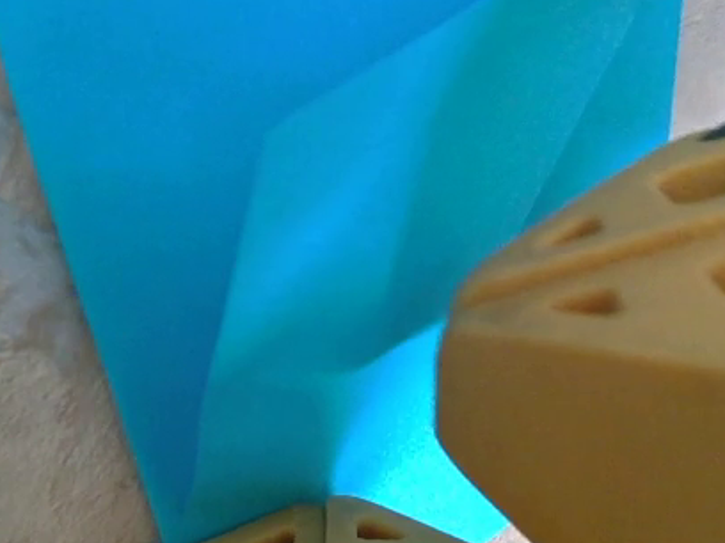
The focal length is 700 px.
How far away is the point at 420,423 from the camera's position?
0.10 meters

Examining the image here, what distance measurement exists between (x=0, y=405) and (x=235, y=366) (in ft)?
0.08

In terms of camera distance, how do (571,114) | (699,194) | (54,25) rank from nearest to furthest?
(54,25), (699,194), (571,114)

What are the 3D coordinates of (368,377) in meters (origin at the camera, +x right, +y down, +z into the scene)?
(0.001, 0.013, 0.087)

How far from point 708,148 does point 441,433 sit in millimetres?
41

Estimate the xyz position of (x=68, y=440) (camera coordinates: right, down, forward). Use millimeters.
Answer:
(-28, 16, 65)

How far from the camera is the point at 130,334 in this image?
65mm

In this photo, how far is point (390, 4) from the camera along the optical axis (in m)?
0.07

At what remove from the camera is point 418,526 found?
82mm

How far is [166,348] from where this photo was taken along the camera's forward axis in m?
0.07

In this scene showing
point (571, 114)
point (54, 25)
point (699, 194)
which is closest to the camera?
point (54, 25)

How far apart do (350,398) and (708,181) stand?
0.153ft

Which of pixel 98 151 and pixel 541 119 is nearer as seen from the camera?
pixel 98 151

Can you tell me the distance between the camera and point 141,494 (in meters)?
0.07

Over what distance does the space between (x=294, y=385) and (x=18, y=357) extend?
31 millimetres

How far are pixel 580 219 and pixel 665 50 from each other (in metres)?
0.05

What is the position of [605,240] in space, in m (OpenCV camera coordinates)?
(0.022, -0.003, 0.064)

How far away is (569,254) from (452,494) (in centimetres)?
5.5

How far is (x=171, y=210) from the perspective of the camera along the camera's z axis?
0.06 meters

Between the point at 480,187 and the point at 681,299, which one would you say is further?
the point at 480,187

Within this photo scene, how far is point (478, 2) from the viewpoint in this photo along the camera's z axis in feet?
0.26

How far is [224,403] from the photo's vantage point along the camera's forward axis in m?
0.07
